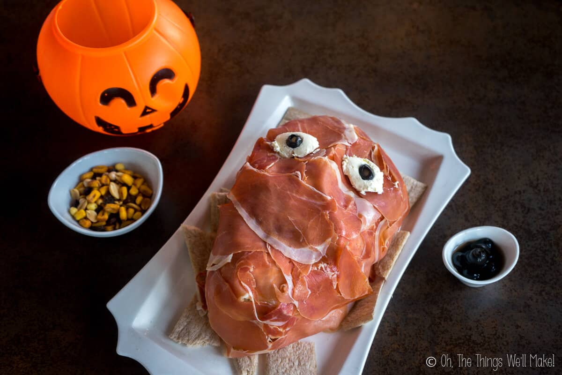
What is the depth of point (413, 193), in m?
0.551
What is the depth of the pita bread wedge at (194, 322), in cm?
48.1
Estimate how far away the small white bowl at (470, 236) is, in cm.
51.1
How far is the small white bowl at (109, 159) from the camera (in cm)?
52.7
